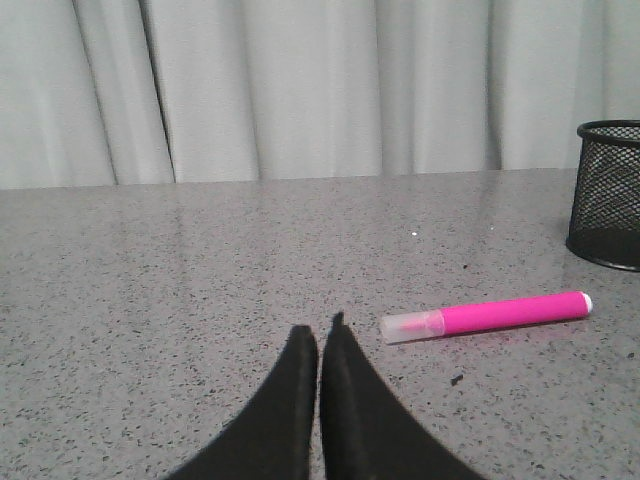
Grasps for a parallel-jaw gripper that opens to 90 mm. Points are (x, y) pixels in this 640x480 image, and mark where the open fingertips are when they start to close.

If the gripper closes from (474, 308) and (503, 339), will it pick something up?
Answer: Yes

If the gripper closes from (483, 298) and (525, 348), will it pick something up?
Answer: Yes

